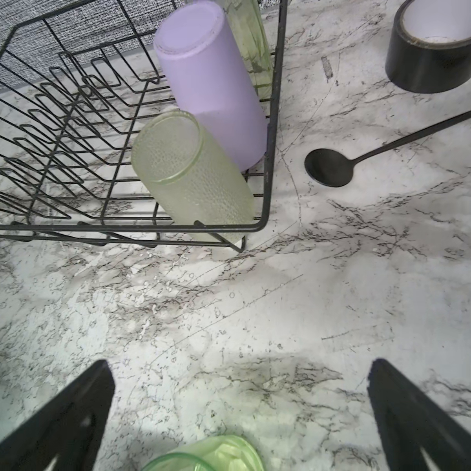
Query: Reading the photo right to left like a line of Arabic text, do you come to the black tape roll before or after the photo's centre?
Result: Before.
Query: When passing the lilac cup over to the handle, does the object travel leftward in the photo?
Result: No.
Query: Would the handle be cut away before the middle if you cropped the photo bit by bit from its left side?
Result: No.
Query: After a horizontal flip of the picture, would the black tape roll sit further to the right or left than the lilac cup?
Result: Left.
